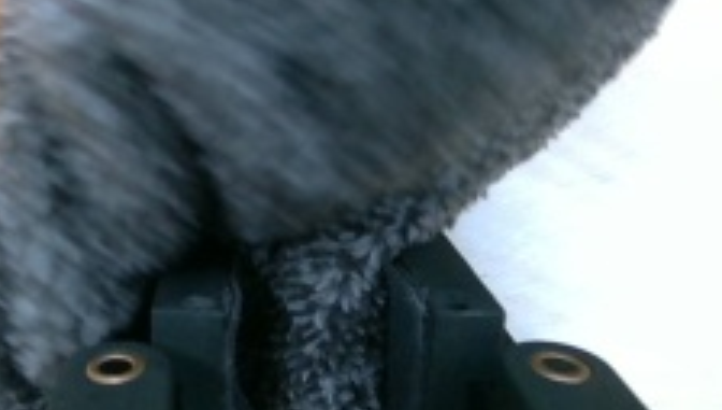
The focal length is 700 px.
the point at 533,337 depth estimate: 15 cm
straight-line distance the point at 427,392 to the point at 501,282: 8 cm
lens-to-point at 98,156 distance: 7 cm
